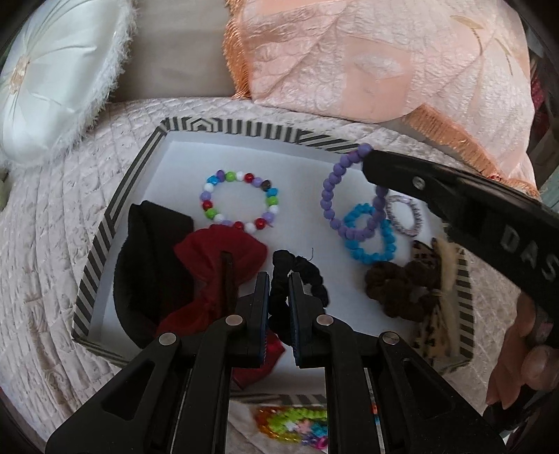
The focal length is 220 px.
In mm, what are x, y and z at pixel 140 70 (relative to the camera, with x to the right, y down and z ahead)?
(-245, -286, 250)

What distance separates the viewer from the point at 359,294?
16.4 centimetres

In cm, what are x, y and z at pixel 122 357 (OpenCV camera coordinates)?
(-11.6, 9.7, 11.0)

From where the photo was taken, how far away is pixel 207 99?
298mm

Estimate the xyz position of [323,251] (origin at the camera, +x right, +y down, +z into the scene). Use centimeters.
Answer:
(4.0, 1.9, 17.8)

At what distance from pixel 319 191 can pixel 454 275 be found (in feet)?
0.534

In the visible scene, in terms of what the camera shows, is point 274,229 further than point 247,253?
Yes

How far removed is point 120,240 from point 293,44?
0.305 metres

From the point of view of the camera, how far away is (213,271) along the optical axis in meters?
0.127

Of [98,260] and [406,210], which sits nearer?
[98,260]

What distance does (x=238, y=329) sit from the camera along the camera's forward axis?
0.243ft

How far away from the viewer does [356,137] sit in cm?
27.8

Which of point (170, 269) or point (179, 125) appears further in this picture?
point (179, 125)

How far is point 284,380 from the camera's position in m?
0.125

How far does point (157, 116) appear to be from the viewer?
25.4 centimetres

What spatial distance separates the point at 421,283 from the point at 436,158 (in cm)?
28.7

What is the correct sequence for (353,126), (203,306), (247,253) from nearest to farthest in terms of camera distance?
(203,306) → (247,253) → (353,126)

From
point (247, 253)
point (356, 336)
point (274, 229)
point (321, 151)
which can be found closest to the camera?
point (356, 336)

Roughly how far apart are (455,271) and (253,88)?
1.161 ft

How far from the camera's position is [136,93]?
0.943 feet

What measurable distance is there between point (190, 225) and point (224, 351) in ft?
0.380

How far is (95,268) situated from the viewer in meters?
0.117

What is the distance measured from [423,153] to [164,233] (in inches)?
15.83
